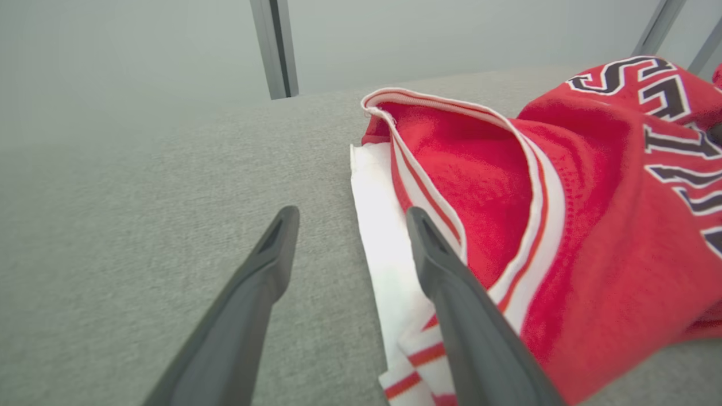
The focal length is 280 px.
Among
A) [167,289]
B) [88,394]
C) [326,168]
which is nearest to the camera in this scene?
[88,394]

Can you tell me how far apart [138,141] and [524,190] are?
0.322 m

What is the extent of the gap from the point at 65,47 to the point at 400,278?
0.674 meters

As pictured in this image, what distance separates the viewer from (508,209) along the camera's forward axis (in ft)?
0.458

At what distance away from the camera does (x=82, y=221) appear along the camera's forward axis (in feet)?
0.588

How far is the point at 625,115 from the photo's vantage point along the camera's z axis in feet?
0.426

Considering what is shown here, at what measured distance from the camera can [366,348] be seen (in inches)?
4.68

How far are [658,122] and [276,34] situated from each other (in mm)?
595

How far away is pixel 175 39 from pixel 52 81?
0.235m

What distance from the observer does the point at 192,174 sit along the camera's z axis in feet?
0.689

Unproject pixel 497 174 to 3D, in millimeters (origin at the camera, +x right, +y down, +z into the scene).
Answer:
(73, -15, 148)

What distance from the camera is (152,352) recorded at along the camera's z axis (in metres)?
0.120

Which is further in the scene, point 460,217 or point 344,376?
point 460,217

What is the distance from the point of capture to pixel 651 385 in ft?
0.355

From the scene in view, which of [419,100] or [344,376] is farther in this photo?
[419,100]

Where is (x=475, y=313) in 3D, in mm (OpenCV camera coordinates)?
(26, 25, 65)

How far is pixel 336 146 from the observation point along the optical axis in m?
0.226

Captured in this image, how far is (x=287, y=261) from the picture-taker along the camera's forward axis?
8.8cm

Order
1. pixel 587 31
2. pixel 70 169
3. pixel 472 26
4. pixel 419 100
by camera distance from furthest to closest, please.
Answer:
1. pixel 587 31
2. pixel 472 26
3. pixel 70 169
4. pixel 419 100

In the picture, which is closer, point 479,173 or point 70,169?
point 479,173

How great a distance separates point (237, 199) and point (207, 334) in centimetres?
13.8

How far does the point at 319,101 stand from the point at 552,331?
280 millimetres

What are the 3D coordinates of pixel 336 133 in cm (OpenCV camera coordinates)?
(-2.2, -6.0, 24.2)
